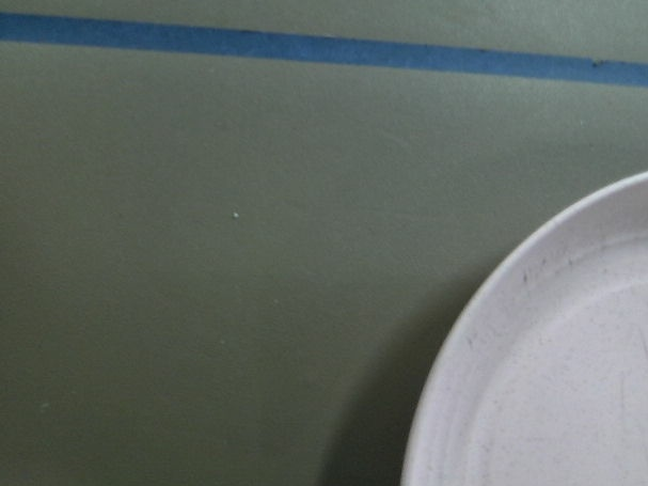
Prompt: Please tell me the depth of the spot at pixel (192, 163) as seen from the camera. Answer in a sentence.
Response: Measured from the camera, the spot at pixel (192, 163) is 0.174 m away.

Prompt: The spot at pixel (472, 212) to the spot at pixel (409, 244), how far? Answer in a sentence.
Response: The actual distance between the spot at pixel (472, 212) and the spot at pixel (409, 244) is close to 0.027 m.

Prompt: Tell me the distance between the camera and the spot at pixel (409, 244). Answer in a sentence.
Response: Seen from the camera, the spot at pixel (409, 244) lies at a depth of 0.181 m.

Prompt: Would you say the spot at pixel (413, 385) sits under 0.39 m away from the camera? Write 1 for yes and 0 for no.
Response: 1

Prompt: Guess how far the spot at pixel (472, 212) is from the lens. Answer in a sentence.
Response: The estimated depth of the spot at pixel (472, 212) from the camera is 0.185 m.

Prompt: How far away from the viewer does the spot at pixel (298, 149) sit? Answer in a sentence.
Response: In camera coordinates, the spot at pixel (298, 149) has a depth of 0.178 m.

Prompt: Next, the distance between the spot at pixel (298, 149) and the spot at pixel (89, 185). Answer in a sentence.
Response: The real-world distance between the spot at pixel (298, 149) and the spot at pixel (89, 185) is approximately 0.073 m.

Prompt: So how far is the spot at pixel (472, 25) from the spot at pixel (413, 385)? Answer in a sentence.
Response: The vector from the spot at pixel (472, 25) to the spot at pixel (413, 385) has a length of 0.137 m.

